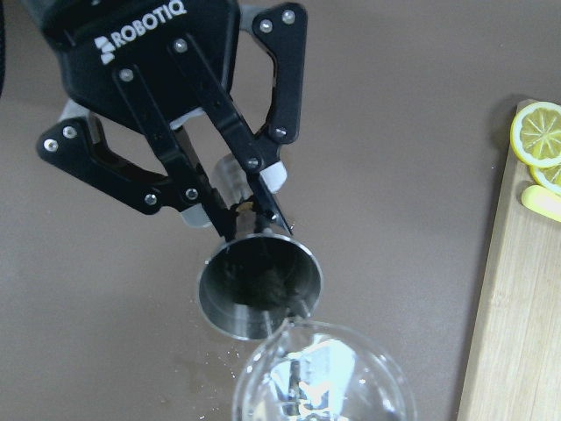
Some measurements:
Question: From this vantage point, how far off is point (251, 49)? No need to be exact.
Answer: Roughly 368 millimetres.

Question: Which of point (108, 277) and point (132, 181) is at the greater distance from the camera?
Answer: That's point (108, 277).

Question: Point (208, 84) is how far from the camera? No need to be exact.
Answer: 155 millimetres from the camera.

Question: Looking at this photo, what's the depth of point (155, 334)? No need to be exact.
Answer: The depth is 378 millimetres.

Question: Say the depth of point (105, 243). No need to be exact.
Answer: Depth: 369 millimetres.

